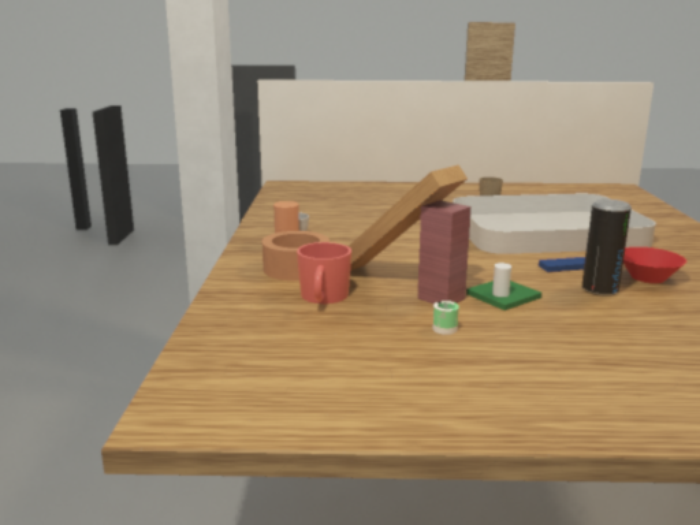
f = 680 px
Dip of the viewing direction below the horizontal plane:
20 degrees
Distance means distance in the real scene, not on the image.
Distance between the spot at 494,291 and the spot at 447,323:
5.4 in
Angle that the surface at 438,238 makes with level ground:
90 degrees
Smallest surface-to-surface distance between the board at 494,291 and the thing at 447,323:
3.6 in
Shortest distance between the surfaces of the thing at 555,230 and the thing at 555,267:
2.3 in
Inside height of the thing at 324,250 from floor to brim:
2.4 in
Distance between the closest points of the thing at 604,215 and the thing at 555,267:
2.3 in
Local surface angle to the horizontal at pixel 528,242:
90 degrees
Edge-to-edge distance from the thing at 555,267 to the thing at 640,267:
1.6 in
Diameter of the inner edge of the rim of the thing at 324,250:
2.8 in
